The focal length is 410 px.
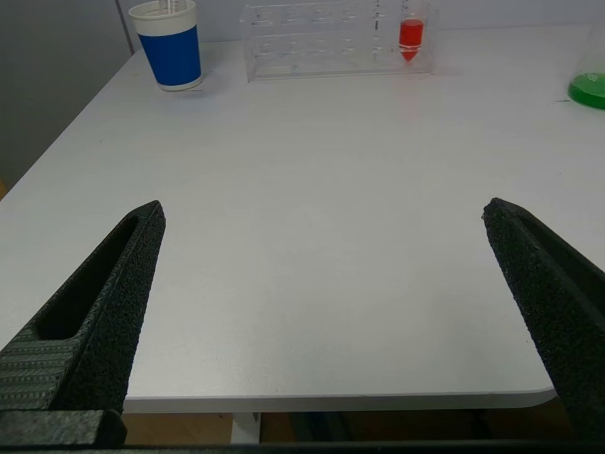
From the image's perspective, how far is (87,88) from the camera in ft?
2.54

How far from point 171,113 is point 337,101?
7.88 inches

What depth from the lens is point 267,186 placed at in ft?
1.21

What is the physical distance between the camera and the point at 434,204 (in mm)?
340

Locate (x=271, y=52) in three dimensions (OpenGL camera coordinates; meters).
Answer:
(-0.042, 0.242, -0.561)

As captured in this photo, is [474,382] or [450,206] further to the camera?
[450,206]

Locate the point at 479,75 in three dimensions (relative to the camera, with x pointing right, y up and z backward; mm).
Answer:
(226, 193, -517)

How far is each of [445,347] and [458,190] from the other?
15.9 centimetres

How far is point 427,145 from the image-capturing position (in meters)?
0.41

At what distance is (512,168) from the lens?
372 millimetres

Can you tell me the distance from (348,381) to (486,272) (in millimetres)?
129

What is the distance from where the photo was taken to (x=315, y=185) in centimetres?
36.7

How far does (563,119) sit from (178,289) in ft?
1.38

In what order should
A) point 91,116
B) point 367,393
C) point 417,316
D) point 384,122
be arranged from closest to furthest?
1. point 367,393
2. point 417,316
3. point 384,122
4. point 91,116

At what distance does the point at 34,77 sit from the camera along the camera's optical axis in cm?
76.9

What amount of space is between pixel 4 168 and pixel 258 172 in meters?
0.89

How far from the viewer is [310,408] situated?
0.744ft

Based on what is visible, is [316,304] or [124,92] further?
[124,92]

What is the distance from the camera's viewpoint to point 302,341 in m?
0.25

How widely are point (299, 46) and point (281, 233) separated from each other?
353mm

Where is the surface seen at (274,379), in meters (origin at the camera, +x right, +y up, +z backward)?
(-0.016, -0.087, -0.232)

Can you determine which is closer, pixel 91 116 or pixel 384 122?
pixel 384 122

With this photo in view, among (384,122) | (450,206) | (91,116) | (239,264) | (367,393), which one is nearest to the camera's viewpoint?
(367,393)
